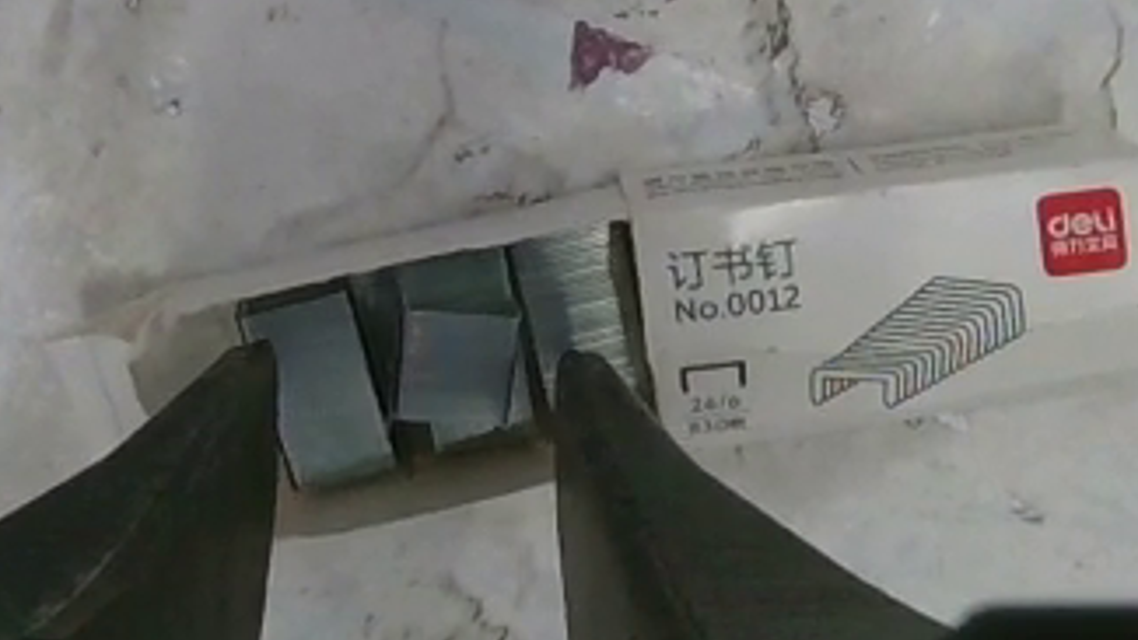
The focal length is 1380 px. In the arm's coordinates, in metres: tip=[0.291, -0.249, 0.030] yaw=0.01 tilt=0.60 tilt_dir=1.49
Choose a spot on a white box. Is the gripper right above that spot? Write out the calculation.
White box: pixel (891, 281)
Where the gripper would land: (414, 373)
Gap right in the picture ≈ 0.049 m
Gap up in the picture ≈ 0.013 m
Picture right, in the arm's axes = (cos(yaw), sin(yaw)) = (cos(0.01), sin(0.01)) = (1.000, 0.010)
Picture up, in the arm's axes = (-sin(yaw), cos(yaw)) = (-0.010, 1.000)
Move = gap right × picture right + gap up × picture up = 0.049 × (1.000, 0.010) + 0.013 × (-0.010, 1.000) = (0.049, 0.013) m
Goal = tip + move = (0.291, -0.249) + (0.049, 0.013) = (0.340, -0.236) m
Length of the move = √(0.049² + 0.013²) = 0.051 m
Lined up (within 0.02 m)? 0.051 ≥ 0.02, so no
